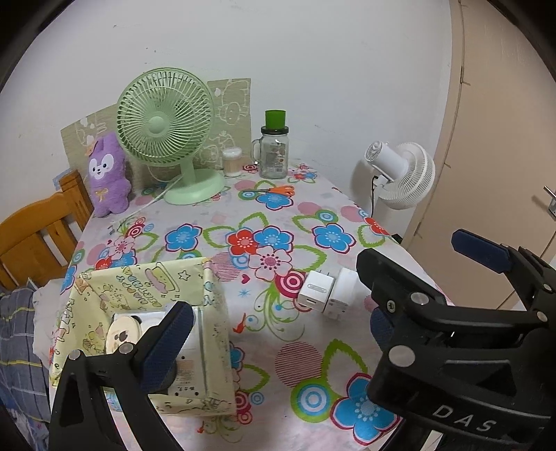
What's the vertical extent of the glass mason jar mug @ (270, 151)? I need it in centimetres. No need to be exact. 13 cm
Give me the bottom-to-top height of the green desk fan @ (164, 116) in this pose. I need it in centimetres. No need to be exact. 30 cm
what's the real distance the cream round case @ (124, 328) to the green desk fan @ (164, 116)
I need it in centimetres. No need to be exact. 35 cm
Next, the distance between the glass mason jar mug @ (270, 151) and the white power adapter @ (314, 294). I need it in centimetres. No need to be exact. 39 cm
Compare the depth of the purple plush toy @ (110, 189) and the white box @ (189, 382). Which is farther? The purple plush toy
